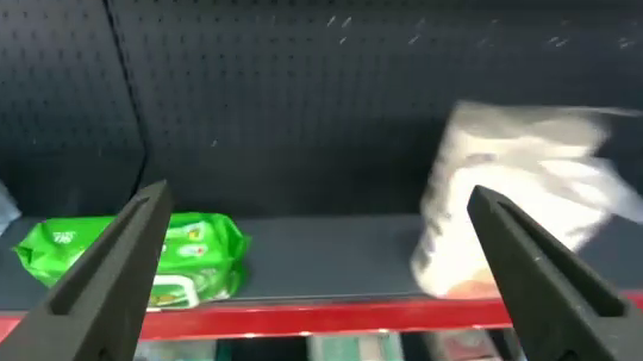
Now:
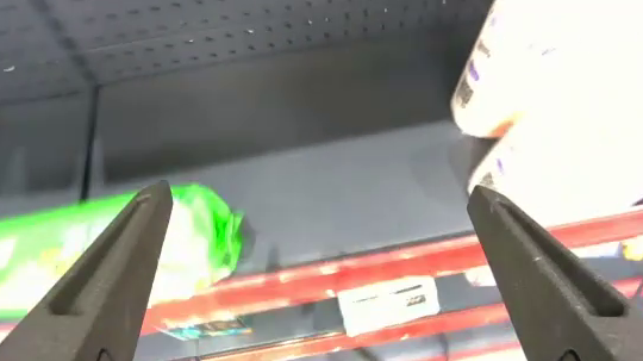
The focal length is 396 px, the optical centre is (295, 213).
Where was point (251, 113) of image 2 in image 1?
[266, 188]
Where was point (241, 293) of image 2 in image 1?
[231, 317]
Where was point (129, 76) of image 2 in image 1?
[176, 149]
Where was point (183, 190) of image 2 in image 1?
[208, 215]
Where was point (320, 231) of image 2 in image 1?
[306, 278]
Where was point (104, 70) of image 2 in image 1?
[158, 141]
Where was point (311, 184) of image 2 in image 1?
[304, 243]
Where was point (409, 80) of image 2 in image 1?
[391, 183]
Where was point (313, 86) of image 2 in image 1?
[317, 176]
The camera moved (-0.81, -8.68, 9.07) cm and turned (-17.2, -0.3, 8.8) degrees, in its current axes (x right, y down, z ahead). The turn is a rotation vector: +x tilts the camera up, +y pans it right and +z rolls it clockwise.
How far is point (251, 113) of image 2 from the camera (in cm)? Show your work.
Same point in image 1: (266, 188)
Lens distortion: small
Without the rotation = (266, 188) rotated by (17.2, 0.3, -8.8) degrees = (253, 68)
Disparity in y = 68 - 113 = -45 px
Pixels from centre = 68 - 213 = -145 px
Depth = (focal length * move down - pixels from centre * move ahead) / disparity = (396 * (-8.68) - (-145) * 9.07) / (-45) = (-3437.28 - (-1315.15)) / (-45) = -2122.13 / (-45) = 47.2 cm
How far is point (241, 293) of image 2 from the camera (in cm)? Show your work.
Same point in image 1: (231, 317)
Lens distortion: small
Without the rotation = (231, 317) rotated by (17.2, 0.3, -8.8) degrees = (242, 204)
Disparity in y = 204 - 293 = -89 px
Pixels from centre = 204 - 213 = -9 px
Depth = (focal length * move down - pixels from centre * move ahead) / disparity = (396 * (-8.68) - (-9) * 9.07) / (-89) = (-3437.28 - (-81.63)) / (-89) = -3355.65 / (-89) = 37.7 cm
